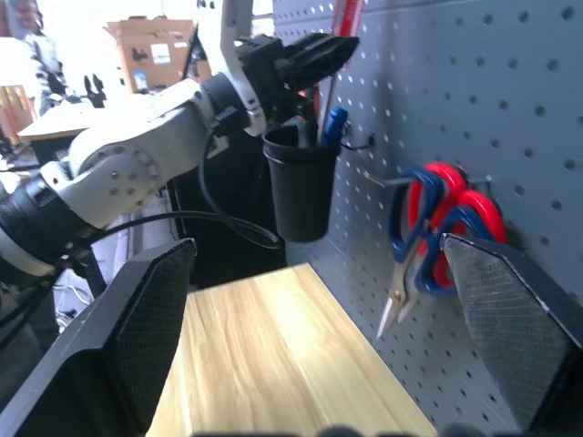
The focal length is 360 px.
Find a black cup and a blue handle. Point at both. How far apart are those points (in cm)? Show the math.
Black cup: pixel (288, 166), depth: about 34.3 cm
Blue handle: pixel (432, 182), depth: about 23.2 cm
Gap across the image: about 9.7 cm
Depth gap = 34.3 - 23.2 = 11.1 cm
Distance = sqrt(gap across the image^2 + depth gap^2) = sqrt(9.7^2 + 11.1^2) = 14.7 cm
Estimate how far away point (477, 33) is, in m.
0.222
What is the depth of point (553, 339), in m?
0.063
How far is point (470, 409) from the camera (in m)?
0.305
